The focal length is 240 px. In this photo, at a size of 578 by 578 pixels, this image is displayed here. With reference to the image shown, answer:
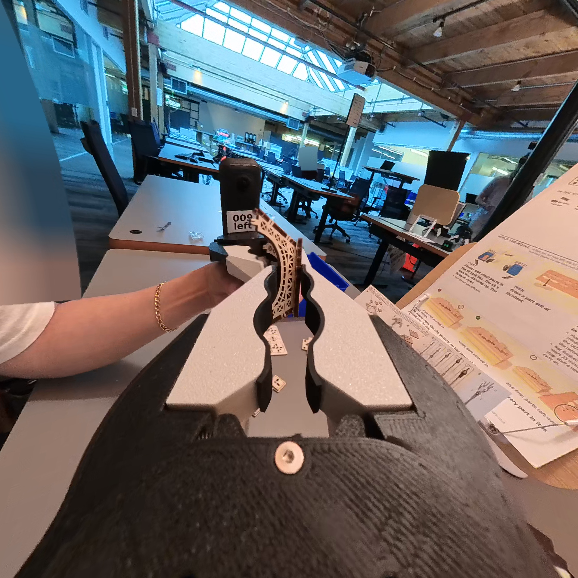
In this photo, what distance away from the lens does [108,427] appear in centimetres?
5.8

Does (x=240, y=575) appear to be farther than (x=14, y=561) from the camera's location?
No

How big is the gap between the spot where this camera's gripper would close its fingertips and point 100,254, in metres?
2.524

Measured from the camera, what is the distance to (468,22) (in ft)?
12.247

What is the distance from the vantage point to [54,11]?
151.92 inches

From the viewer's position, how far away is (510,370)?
345mm

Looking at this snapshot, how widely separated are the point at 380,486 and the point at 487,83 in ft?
24.140

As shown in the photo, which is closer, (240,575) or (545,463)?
(240,575)

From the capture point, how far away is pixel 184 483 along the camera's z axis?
46 millimetres

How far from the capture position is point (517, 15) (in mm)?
3363

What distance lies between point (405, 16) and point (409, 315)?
538.0 centimetres

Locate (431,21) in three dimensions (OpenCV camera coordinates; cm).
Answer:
(230.0, -432.4, 392.0)

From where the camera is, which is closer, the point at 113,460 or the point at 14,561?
the point at 113,460

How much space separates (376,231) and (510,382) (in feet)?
6.990

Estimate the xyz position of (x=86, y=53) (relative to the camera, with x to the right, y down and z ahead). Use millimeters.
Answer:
(-3629, -4217, 4347)

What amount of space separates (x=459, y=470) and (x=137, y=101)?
5.599 meters

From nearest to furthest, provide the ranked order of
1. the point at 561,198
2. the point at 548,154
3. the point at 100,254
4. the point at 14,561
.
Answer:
the point at 14,561 → the point at 561,198 → the point at 548,154 → the point at 100,254

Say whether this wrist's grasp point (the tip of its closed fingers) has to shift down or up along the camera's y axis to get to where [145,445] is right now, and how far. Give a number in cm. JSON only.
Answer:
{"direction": "down", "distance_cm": 5.0}

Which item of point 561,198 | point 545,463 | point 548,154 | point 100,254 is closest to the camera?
point 545,463

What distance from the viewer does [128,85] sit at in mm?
3828

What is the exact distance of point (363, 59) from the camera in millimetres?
4360

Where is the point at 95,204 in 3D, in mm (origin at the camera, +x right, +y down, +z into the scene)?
(-2437, -1066, 3051)

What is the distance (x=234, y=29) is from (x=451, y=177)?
6.045 metres

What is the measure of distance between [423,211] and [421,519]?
2218 millimetres

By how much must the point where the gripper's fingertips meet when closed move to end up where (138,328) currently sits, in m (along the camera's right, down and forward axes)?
(-0.200, 0.067, 0.170)

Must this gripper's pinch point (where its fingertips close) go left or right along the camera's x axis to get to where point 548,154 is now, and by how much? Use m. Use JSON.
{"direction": "right", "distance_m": 0.629}

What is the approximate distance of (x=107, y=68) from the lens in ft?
15.752
